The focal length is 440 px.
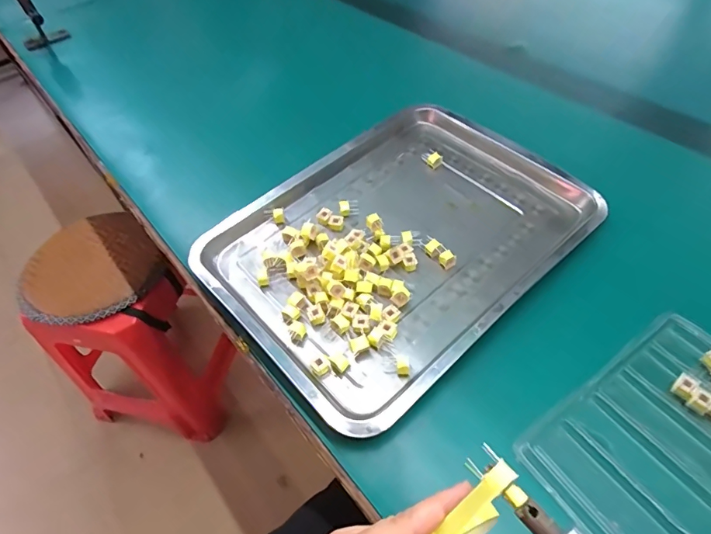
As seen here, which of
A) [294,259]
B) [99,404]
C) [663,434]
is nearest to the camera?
[663,434]

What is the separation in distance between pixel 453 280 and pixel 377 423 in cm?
17.4

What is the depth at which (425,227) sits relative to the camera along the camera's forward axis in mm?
503

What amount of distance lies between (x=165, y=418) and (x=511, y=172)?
0.973m

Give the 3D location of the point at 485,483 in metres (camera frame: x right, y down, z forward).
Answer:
(0.069, 0.114, 0.232)

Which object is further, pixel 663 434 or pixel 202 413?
pixel 202 413

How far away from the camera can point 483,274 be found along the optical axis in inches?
17.95

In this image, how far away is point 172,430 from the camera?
1071 millimetres

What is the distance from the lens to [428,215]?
1.693 feet

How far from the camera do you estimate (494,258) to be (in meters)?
0.467

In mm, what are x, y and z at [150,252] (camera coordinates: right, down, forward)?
(-419, -29, 899)

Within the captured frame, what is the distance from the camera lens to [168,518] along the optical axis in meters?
1.044

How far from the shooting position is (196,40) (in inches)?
41.97

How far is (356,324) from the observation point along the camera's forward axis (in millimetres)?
416

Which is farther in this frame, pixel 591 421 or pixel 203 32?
pixel 203 32

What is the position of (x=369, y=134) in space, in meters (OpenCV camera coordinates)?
(0.019, -0.175, 0.581)

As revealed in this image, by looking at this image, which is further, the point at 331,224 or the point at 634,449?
the point at 331,224

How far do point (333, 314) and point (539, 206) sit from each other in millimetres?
272

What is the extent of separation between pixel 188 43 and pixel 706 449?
3.925ft

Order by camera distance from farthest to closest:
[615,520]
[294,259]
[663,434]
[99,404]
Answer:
[99,404] → [294,259] → [663,434] → [615,520]

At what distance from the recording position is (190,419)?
3.558ft

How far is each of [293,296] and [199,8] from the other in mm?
973

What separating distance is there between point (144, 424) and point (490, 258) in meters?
0.979
